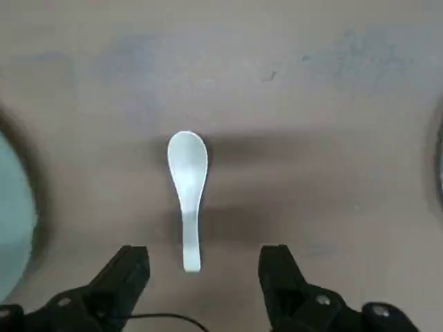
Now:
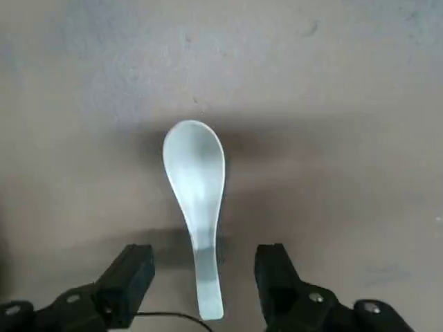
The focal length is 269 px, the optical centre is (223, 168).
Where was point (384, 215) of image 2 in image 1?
[315, 204]
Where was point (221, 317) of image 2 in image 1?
[198, 269]
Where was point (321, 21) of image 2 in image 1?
[275, 74]
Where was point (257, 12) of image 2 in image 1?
[235, 65]
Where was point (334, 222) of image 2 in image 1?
[280, 206]
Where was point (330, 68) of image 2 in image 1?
[280, 103]
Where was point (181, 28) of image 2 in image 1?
[186, 71]
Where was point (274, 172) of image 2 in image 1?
[240, 169]
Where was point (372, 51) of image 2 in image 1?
[308, 95]
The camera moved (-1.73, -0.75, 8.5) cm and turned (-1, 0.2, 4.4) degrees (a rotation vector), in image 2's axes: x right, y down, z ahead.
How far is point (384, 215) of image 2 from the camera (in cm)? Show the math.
Match in image 1: (315, 204)
Lens distortion: small
Corrected for the turn = (315, 204) rotated by (1, -0.2, -4.4) degrees = (316, 192)
Parallax in x = 316 - 384 = -68 px
Pixels from centre = 316 - 223 = 93 px
Depth = (focal length · move right - pixels from centre · move ahead) / parallax = (269 · (-1.73) - 93 · 8.5) / (-68) = (-465.37 - 790.5) / (-68) = -1255.87 / (-68) = 18.5 cm
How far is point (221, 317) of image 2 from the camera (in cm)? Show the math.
Match in image 1: (198, 269)
Lens distortion: small
Corrected for the turn = (198, 269) rotated by (1, -0.2, -4.4) degrees = (205, 265)
Parallax in y = 265 - 317 = -52 px
Pixels from centre = 265 - 168 = 97 px
Depth = (focal length · move down - pixels from centre · move ahead) / parallax = (269 · (-0.75) - 97 · 8.5) / (-52) = (-201.75 - 824.5) / (-52) = -1026.25 / (-52) = 19.7 cm
